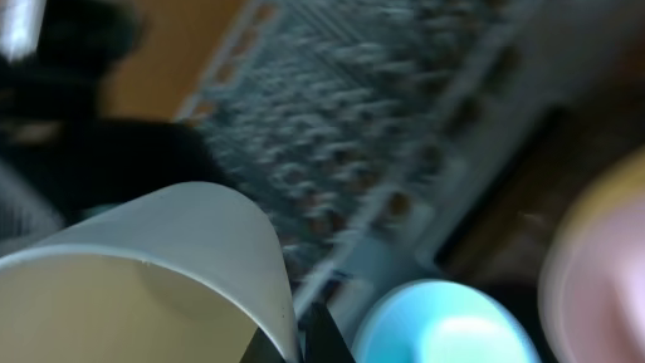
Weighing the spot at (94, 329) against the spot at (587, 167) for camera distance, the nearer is the spot at (94, 329).
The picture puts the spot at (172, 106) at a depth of 73.6 cm.
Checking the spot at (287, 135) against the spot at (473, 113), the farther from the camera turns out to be the spot at (287, 135).
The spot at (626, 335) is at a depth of 23.6 cm.
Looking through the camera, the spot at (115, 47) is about 18.9 cm away.
